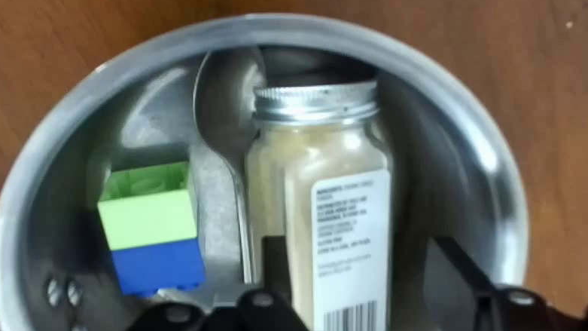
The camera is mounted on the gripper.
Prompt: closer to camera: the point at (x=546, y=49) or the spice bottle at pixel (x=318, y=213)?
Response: The spice bottle at pixel (x=318, y=213)

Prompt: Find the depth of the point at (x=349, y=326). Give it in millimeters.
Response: 196mm

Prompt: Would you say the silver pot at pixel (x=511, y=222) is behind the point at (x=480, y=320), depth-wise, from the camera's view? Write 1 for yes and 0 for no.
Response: 1

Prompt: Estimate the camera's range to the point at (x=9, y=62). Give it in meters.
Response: 0.203m

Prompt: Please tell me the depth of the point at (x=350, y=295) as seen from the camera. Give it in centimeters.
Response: 19.5cm

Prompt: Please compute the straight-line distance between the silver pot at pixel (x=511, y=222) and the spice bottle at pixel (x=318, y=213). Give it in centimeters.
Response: 5.9cm

